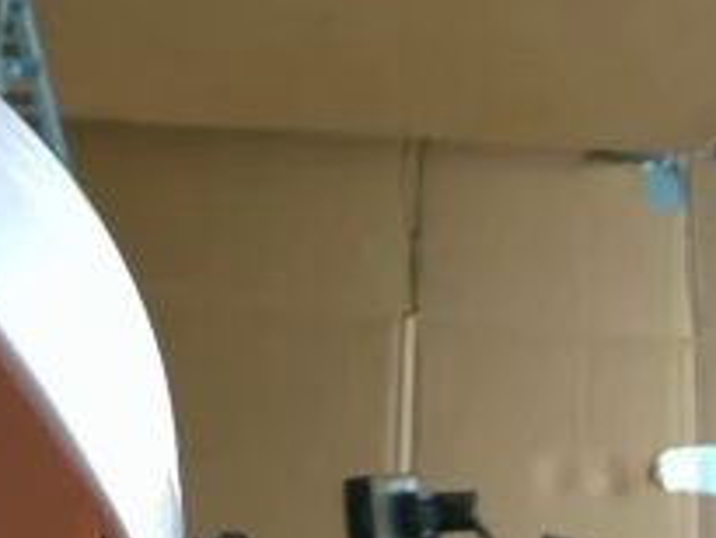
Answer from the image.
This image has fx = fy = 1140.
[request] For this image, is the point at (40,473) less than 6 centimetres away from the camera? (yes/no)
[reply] No.
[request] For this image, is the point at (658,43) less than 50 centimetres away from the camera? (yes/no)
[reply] No.
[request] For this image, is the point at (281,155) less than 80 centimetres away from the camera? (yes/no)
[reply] No.
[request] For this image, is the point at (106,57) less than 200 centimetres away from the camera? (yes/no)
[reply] Yes.
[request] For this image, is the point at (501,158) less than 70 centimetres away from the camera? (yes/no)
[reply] No.
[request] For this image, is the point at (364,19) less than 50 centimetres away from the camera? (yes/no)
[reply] No.
